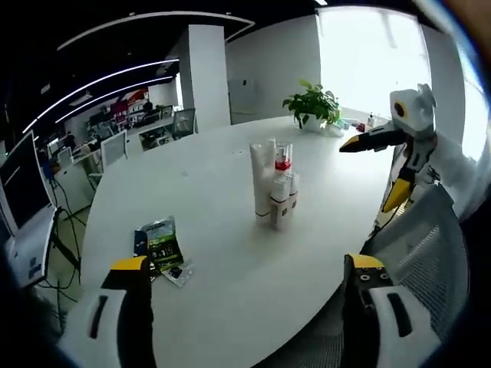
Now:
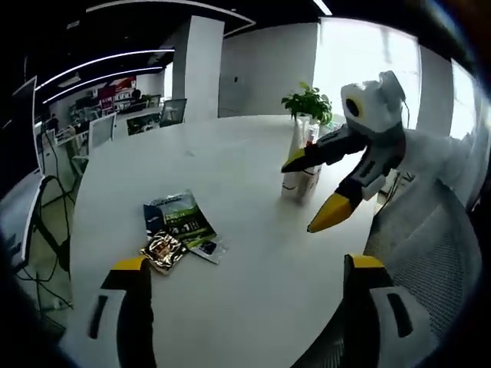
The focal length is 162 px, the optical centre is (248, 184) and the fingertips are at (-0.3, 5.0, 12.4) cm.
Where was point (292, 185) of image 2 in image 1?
[265, 211]
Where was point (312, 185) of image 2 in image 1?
[286, 211]
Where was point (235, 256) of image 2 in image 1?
[200, 280]
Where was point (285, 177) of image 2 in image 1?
[257, 203]
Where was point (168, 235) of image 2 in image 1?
[148, 258]
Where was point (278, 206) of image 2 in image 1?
[252, 231]
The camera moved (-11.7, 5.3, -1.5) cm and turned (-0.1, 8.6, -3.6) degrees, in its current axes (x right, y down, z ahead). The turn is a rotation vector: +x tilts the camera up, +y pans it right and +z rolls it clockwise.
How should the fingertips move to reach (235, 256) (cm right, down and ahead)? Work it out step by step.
Match in image 1: (200, 280)
Lens distortion: too large to triangulate
Depth by eye ≈ 23.2 cm
Right of the camera ≈ -1.9 cm
Down from the camera ≈ 11.1 cm
From the fingertips = (right, down, depth) - fingertips = (-1.9, 11.1, 23.2) - (-0.3, 5.0, 12.4) = (-1.6, 6.1, 10.8) cm
Between the fingers? no
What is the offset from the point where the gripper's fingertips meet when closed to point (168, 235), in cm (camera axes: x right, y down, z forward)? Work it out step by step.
Match in image 1: (148, 258)
Lens distortion: too large to triangulate
Depth by eye ≈ 24.4 cm
Right of the camera ≈ -13.7 cm
Down from the camera ≈ 8.7 cm
From the fingertips = (right, down, depth) - fingertips = (-13.7, 8.7, 24.4) - (-0.3, 5.0, 12.4) = (-13.4, 3.7, 12.0) cm
Between the fingers? no
